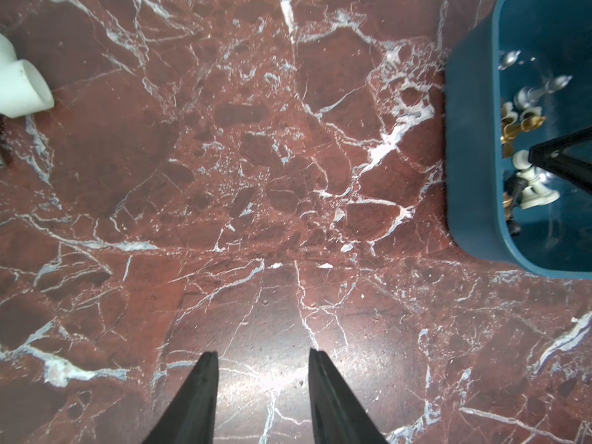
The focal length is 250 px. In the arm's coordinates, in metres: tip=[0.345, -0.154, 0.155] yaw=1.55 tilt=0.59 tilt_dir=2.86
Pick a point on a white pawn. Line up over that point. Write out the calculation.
White pawn: at (538, 195)
Going straight down, the gripper lands at: (237, 293)
Offset right in the picture ≈ 0.325 m
Offset up in the picture ≈ 0.093 m
Picture right, in the arm's axes = (cos(yaw), sin(yaw)) = (cos(1.55), sin(1.55)) = (0.021, 1.000)
Picture up, in the arm's axes = (-sin(yaw), cos(yaw)) = (-1.000, 0.021)
Move = offset right * picture right + offset up * picture up = 0.325 * (0.021, 1.000) + 0.093 * (-1.000, 0.021) = (-0.086, 0.327) m
Target = tip + move = (0.345, -0.154) + (-0.086, 0.327) = (0.259, 0.173) m
Length of the move = sqrt((-0.086)^2 + 0.327^2) = 0.338 m
Lined up before the move (within 0.02 m)? 0.338 >= 0.02, so no
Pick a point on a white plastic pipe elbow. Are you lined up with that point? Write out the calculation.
White plastic pipe elbow: at (10, 88)
Going straight down, the gripper lands at: (237, 293)
Offset right in the picture ≈ -0.176 m
Offset up in the picture ≈ 0.153 m
Picture right, in the arm's axes = (cos(yaw), sin(yaw)) = (cos(1.55), sin(1.55)) = (0.021, 1.000)
Picture up, in the arm's axes = (-sin(yaw), cos(yaw)) = (-1.000, 0.021)
Move = offset right * picture right + offset up * picture up = -0.176 * (0.021, 1.000) + 0.153 * (-1.000, 0.021) = (-0.157, -0.173) m
Target = tip + move = (0.345, -0.154) + (-0.157, -0.173) = (0.188, -0.327) m
Length of the move = sqrt((-0.157)^2 + (-0.173)^2) = 0.234 m
Lined up (within 0.02 m)? 0.234 >= 0.02, so no
